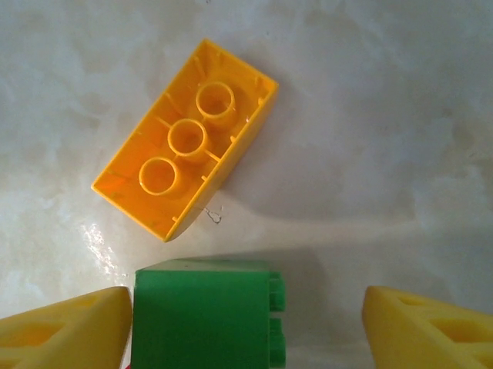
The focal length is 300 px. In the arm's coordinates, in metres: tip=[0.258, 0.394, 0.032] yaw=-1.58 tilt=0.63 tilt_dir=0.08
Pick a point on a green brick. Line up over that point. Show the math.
Green brick: at (204, 315)
Spot straight below the gripper: (248, 301)
Error right in the image ≈ -0.011 m
Error up in the image ≈ -0.001 m
Image right, in the arm's axes = (cos(yaw), sin(yaw)) = (cos(-1.58), sin(-1.58)) = (-0.009, -1.000)
Image up, in the arm's axes = (-sin(yaw), cos(yaw)) = (1.000, -0.009)
Move = error right × image right + error up × image up = -0.011 × (-0.009, -1.000) + (-0.001) × (1.000, -0.009) = (-0.001, 0.011) m
New position = tip + move = (0.258, 0.394) + (-0.001, 0.011) = (0.257, 0.405) m
Distance to move = √((-0.001)² + 0.011²) = 0.011 m
Already lined up (within 0.02 m)? 0.011 < 0.02, so yes
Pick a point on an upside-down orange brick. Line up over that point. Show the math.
Upside-down orange brick: at (185, 138)
Spot straight below the gripper: (248, 301)
Error right in the image ≈ -0.021 m
Error up in the image ≈ 0.054 m
Image right, in the arm's axes = (cos(yaw), sin(yaw)) = (cos(-1.58), sin(-1.58)) = (-0.009, -1.000)
Image up, in the arm's axes = (-sin(yaw), cos(yaw)) = (1.000, -0.009)
Move = error right × image right + error up × image up = -0.021 × (-0.009, -1.000) + 0.054 × (1.000, -0.009) = (0.054, 0.021) m
New position = tip + move = (0.258, 0.394) + (0.054, 0.021) = (0.312, 0.415) m
Distance to move = √(0.054² + 0.021²) = 0.058 m
Already lined up (within 0.02 m)? 0.058 ≥ 0.02, so no
